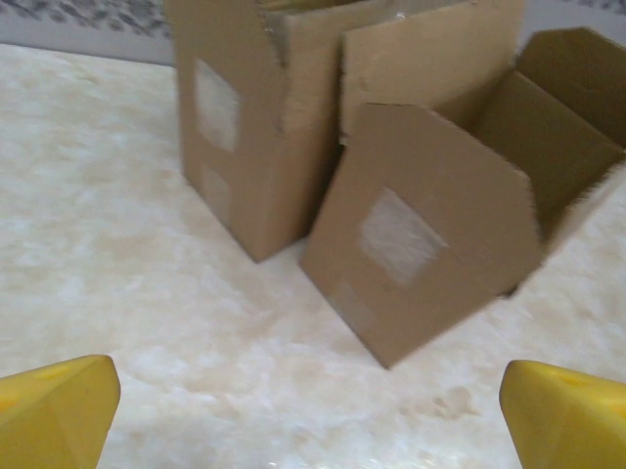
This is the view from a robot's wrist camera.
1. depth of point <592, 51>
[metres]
I'd say 0.301 metres.
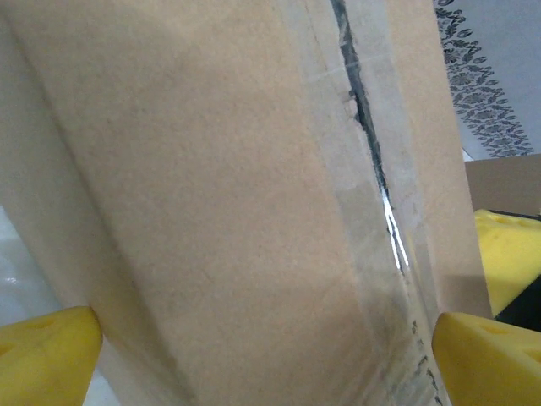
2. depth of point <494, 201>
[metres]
I'd say 0.353 metres.
